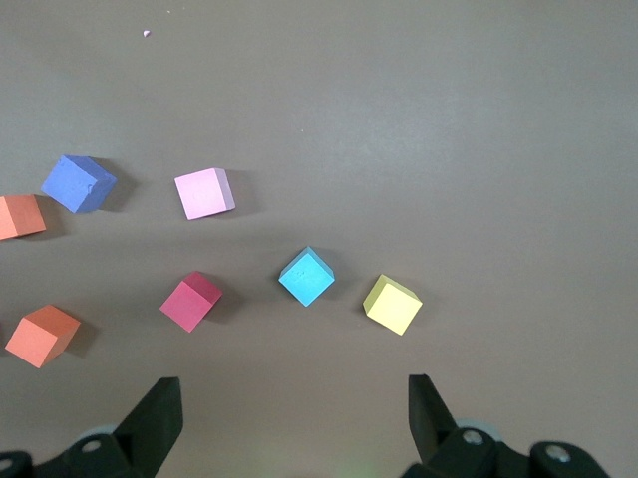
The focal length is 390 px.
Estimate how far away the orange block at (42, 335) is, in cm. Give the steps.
Physical span ≈ 7.7 cm
Endpoints: (20, 322), (64, 348)
Apparent span = √((64 - 20)² + (348 - 322)²) = 51 px
Distance from the camera = focal length × physical span / apparent span = 390 × 7.7 / 51 = 58.9 cm
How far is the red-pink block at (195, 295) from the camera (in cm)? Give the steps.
Physical span ≈ 7.7 cm
Endpoints: (175, 321), (207, 280)
Apparent span = √((207 - 175)² + (321 - 280)²) = 52 px
Distance from the camera = focal length × physical span / apparent span = 390 × 7.7 / 52 = 57.8 cm
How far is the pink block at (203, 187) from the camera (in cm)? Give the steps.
Physical span ≈ 6.3 cm
Endpoints: (199, 171), (211, 214)
Apparent span = √((211 - 199)² + (214 - 171)²) = 45 px
Distance from the camera = focal length × physical span / apparent span = 390 × 6.3 / 45 = 54.6 cm
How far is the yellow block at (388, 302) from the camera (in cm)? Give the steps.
Physical span ≈ 7.5 cm
Endpoints: (370, 291), (412, 318)
Apparent span = √((412 - 370)² + (318 - 291)²) = 50 px
Distance from the camera = focal length × physical span / apparent span = 390 × 7.5 / 50 = 58.5 cm
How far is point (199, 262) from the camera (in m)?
0.626
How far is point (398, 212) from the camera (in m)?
0.612
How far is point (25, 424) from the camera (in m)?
0.674
